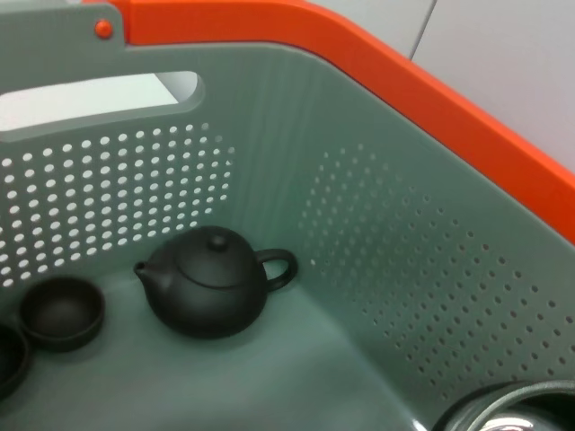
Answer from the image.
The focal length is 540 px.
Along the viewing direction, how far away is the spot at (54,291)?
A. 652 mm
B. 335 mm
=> B
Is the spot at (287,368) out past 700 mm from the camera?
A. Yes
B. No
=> B
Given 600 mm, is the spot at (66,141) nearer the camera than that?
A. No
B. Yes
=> B
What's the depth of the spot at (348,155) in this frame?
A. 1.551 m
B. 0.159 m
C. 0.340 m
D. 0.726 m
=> C
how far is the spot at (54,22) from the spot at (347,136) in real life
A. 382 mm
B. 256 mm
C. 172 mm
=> C
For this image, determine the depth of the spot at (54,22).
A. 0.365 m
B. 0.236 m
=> B
